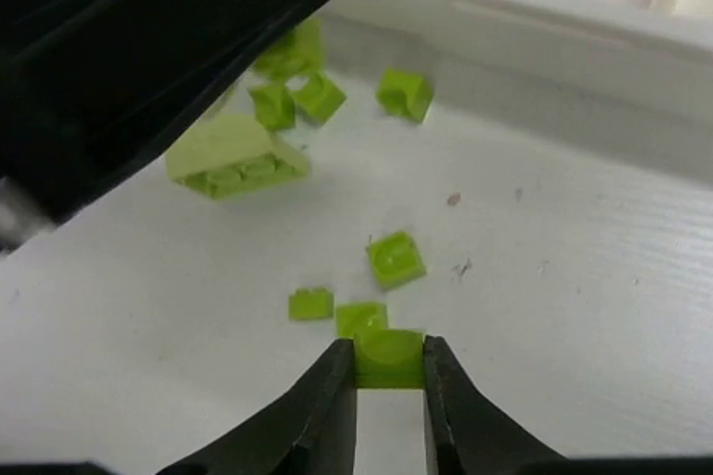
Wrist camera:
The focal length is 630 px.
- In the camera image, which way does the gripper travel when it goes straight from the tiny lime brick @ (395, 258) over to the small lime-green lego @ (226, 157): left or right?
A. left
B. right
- A
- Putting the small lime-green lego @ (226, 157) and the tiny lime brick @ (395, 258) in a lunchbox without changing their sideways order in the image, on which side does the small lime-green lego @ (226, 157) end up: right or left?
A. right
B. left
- B
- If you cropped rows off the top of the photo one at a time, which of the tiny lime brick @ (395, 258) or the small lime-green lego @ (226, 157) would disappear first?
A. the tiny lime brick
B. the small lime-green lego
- B
